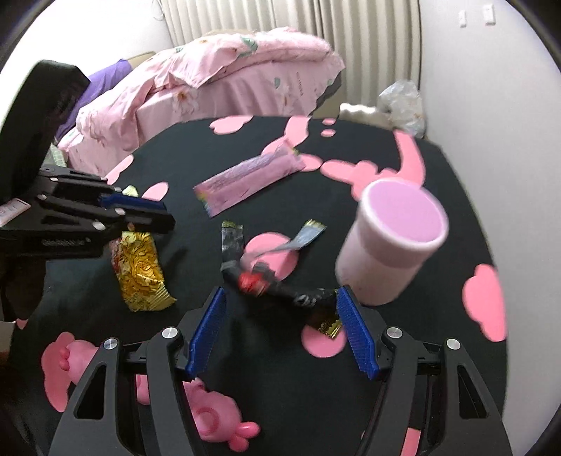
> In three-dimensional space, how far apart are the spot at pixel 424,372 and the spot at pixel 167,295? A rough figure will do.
14 cm
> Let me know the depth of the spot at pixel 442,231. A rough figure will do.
9 cm
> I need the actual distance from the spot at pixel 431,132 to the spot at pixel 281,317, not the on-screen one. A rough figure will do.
163 cm
